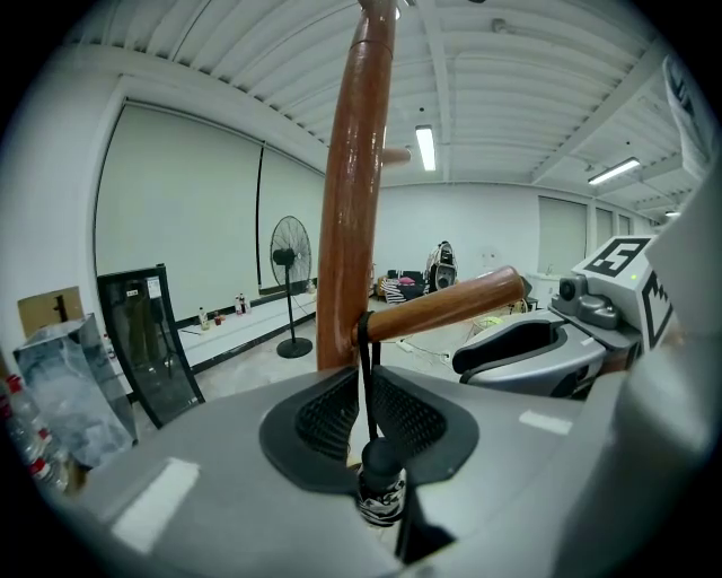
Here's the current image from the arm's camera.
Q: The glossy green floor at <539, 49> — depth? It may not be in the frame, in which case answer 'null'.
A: null
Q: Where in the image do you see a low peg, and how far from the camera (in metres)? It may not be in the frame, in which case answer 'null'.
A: <446, 304>, 0.09 m
